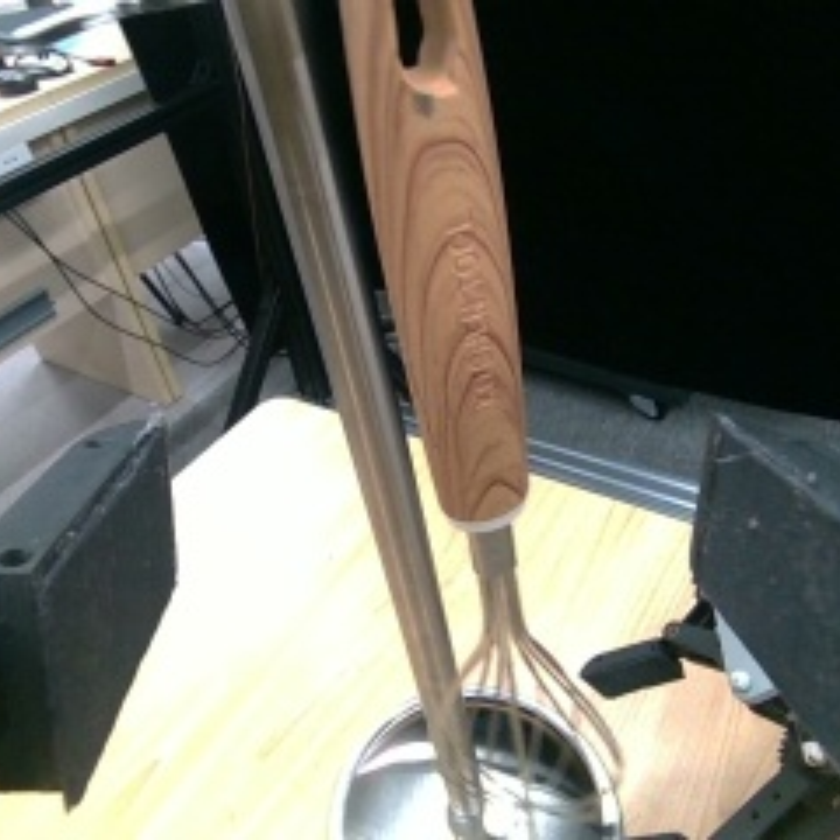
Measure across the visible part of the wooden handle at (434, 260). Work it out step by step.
Physical size ≈ 2.0 cm
Edges: (387, 268), (508, 248)
Size in pixels = sqrt((508 - 387)^2 + (268 - 248)^2) = 123 px
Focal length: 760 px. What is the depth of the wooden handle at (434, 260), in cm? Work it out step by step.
Distance = focal length * physical size / size in pixels = 760 * 2.0 / 123 = 12.4 cm
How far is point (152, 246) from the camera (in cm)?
166.0
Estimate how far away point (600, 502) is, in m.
0.534
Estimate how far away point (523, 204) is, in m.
1.271
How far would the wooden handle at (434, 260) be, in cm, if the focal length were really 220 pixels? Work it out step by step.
Distance = focal length * physical size / size in pixels = 220 * 2.0 / 123 = 3.6 cm
